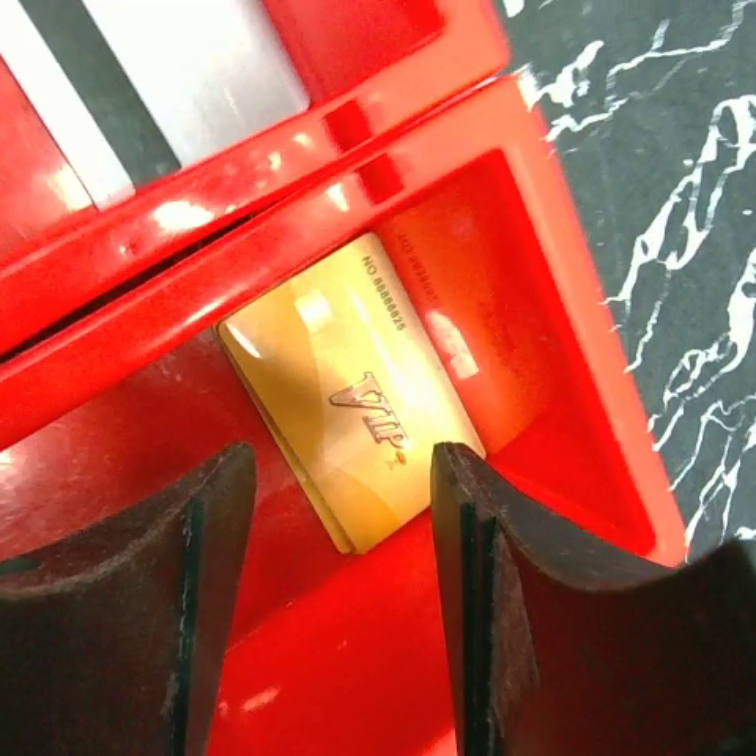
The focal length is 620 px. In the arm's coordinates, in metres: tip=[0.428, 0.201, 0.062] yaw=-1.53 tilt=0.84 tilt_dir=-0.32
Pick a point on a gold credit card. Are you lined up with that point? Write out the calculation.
Gold credit card: pixel (334, 355)
Spot straight below the gripper: (302, 429)
Error right in the picture: about 0.009 m
Error up in the picture: about 0.022 m
Picture right, in the arm's axes = (cos(yaw), sin(yaw)) = (cos(-1.53), sin(-1.53)) = (0.041, -0.999)
Picture up, in the arm's axes = (-sin(yaw), cos(yaw)) = (0.999, 0.041)
Move = error right * picture right + error up * picture up = 0.009 * (0.041, -0.999) + 0.022 * (0.999, 0.041) = (0.022, -0.008) m
Target = tip + move = (0.428, 0.201) + (0.022, -0.008) = (0.450, 0.193) m
Length of the move = sqrt(0.022^2 + (-0.008)^2) = 0.023 m
Lined up (within 0.02 m)? 0.023 >= 0.02, so no
